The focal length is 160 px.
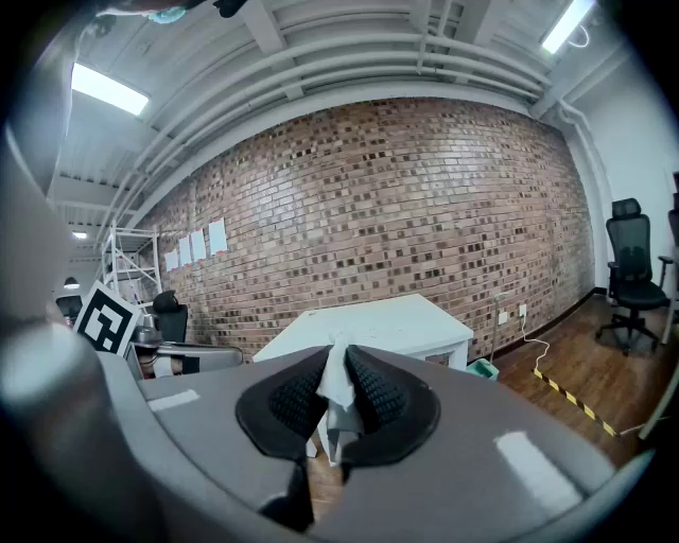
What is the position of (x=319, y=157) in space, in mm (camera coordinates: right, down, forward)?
(-162, -828, 1062)

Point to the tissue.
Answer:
[336, 386]

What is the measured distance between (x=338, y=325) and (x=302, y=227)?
2.350 feet

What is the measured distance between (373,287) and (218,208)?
152.0cm

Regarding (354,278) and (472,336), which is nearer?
(472,336)

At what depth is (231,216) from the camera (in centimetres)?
118.4

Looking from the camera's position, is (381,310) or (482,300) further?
(482,300)

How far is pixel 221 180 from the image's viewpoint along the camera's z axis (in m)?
1.191

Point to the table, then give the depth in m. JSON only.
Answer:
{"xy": [371, 322], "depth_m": 0.700}

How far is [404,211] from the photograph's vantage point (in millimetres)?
1002

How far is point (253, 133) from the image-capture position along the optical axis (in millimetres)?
1120

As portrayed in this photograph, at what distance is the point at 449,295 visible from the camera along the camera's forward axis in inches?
38.55

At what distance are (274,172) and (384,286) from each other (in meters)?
1.217

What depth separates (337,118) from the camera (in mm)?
1029

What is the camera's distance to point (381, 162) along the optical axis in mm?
1008

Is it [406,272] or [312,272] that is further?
[312,272]

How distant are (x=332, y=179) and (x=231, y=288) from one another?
1.209m

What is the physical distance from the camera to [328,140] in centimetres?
104.8

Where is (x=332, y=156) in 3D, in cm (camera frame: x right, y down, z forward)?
(-6.5, -82.6, 105.0)
